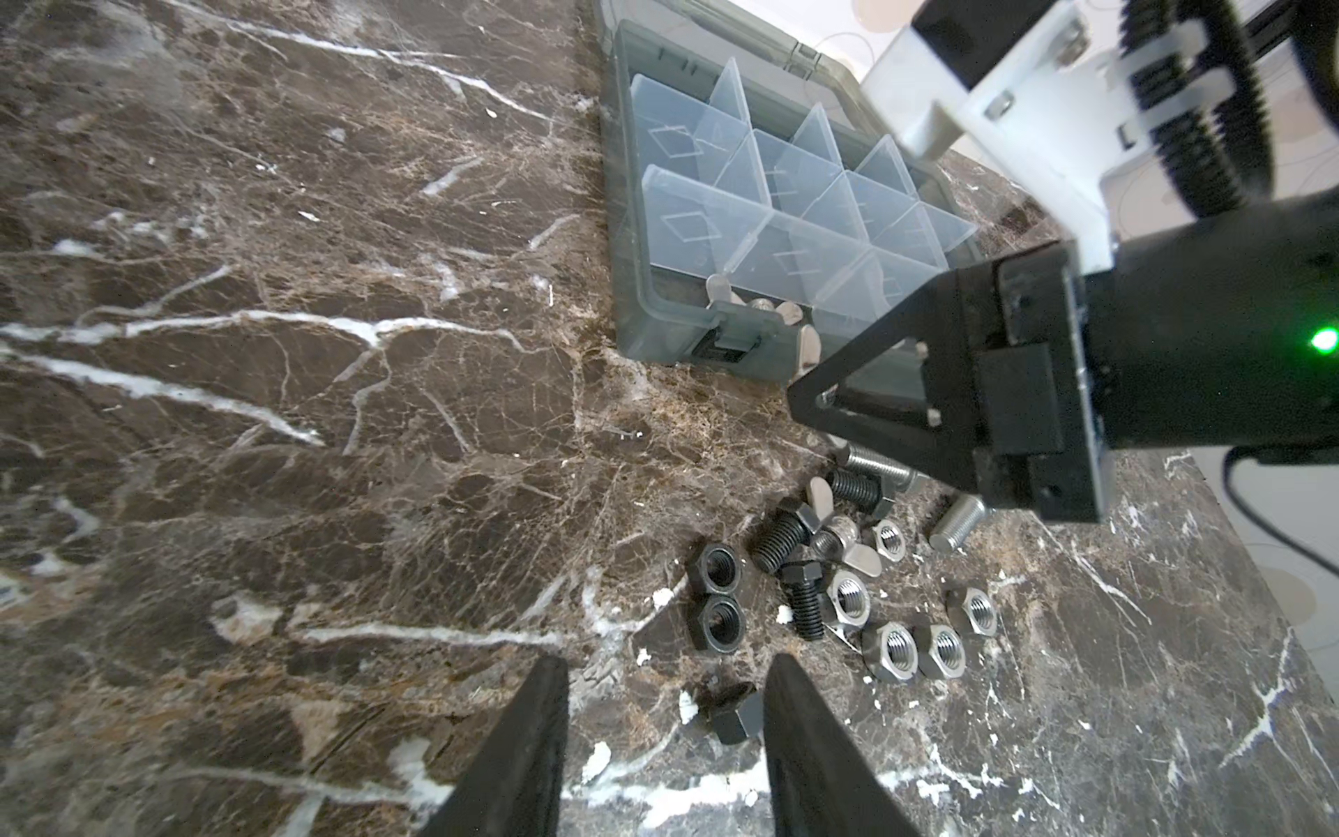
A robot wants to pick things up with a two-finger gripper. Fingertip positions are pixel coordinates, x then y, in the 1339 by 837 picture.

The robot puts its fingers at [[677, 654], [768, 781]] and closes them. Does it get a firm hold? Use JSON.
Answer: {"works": true}

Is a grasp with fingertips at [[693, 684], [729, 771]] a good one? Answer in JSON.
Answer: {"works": true}

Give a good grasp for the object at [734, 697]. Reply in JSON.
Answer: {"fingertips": [[704, 670], [749, 757]]}

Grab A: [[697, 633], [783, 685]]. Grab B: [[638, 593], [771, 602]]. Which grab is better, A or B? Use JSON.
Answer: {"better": "B", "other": "finger_hits_object"}

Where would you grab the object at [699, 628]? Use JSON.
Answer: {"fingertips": [[663, 596], [750, 601]]}

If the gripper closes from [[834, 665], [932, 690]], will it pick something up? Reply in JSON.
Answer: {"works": false, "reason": "blocked"}

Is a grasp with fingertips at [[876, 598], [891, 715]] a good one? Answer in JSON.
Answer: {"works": true}

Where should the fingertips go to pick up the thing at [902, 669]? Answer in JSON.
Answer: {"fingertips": [[872, 601], [896, 711]]}

